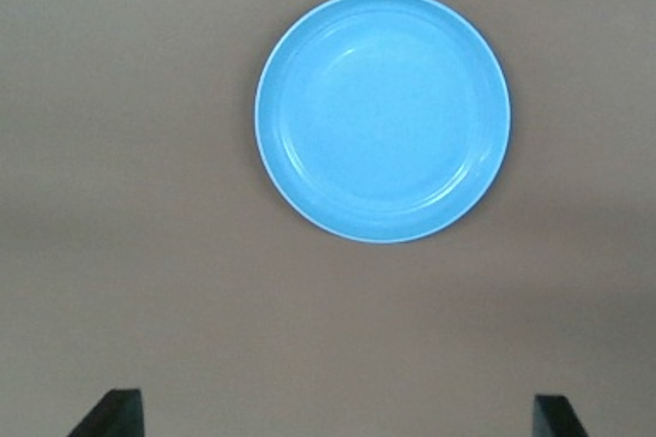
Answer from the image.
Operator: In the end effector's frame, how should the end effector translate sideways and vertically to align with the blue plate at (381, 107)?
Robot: To center the blue plate at (381, 107) on the tool axis, the gripper moves 9 millimetres to the right and 66 millimetres up.
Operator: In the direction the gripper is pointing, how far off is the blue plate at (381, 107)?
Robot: Along where the gripper points, the separation between its tips and the blue plate at (381, 107) is 378 millimetres.
